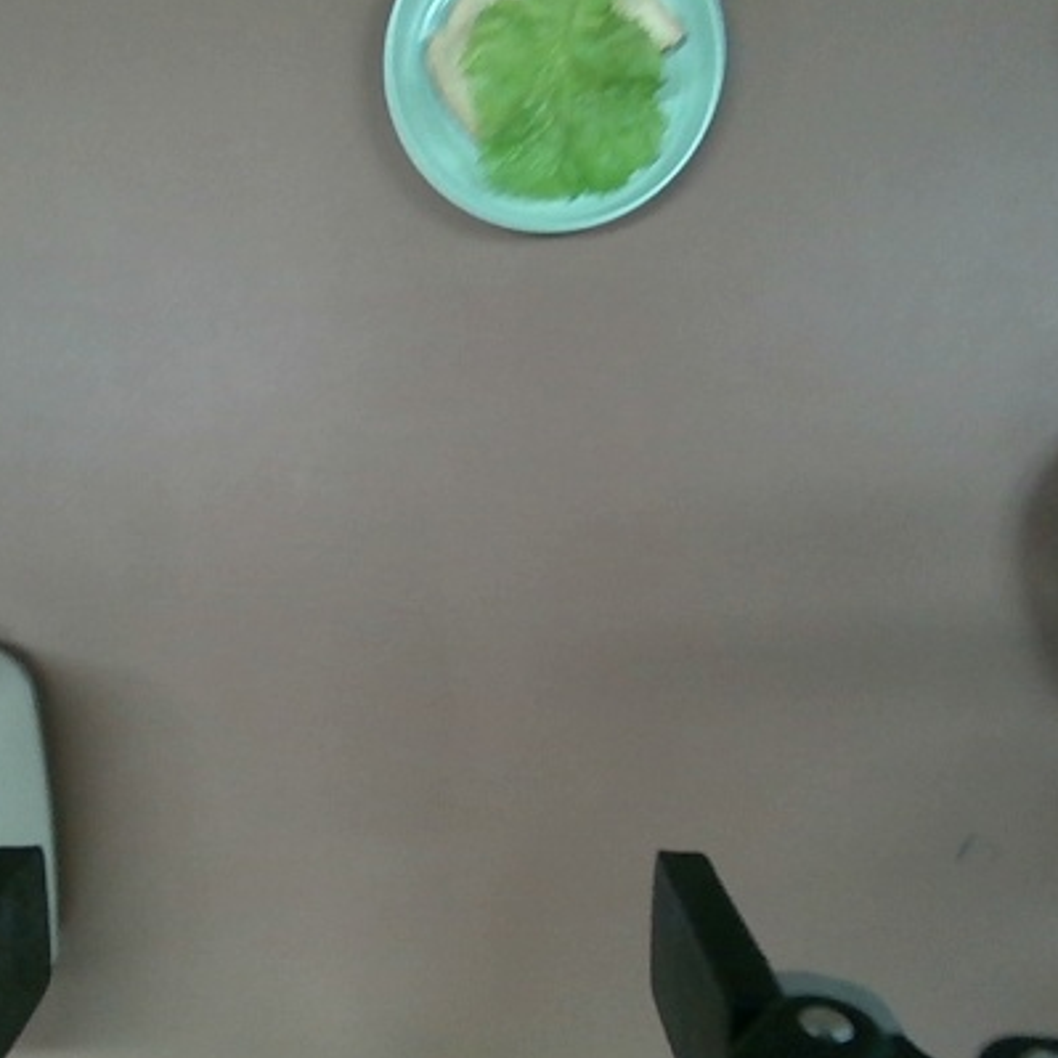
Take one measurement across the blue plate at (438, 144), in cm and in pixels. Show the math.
True size ≈ 19.8 cm
Opposite edges: (385, 58), (725, 58)
Size in pixels = 725 − 385 = 340 px
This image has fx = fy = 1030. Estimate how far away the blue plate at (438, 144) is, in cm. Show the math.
Depth = focal length × true size ÷ size in pixels = 1030 × 19.8 ÷ 340 = 60.0 cm
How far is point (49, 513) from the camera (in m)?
0.664
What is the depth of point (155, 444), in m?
0.655
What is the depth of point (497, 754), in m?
0.662
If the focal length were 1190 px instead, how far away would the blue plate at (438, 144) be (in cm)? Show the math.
Depth = focal length × true size ÷ size in pixels = 1190 × 19.8 ÷ 340 = 69.3 cm
